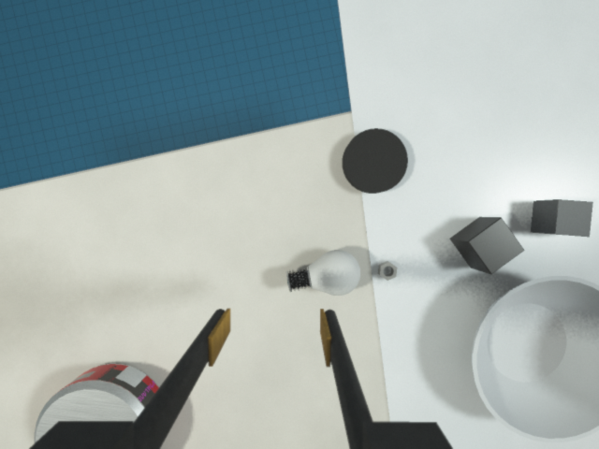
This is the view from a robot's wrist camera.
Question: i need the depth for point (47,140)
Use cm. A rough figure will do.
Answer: 105 cm, roughly.

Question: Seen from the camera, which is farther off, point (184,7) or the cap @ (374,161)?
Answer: That's point (184,7).

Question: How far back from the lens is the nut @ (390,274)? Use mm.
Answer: Close to 259 mm.

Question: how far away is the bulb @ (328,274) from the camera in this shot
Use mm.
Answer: About 231 mm.

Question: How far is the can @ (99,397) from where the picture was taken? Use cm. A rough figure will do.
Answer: The can @ (99,397) sits about 23 cm away.

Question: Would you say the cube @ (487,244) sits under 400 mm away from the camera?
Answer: yes

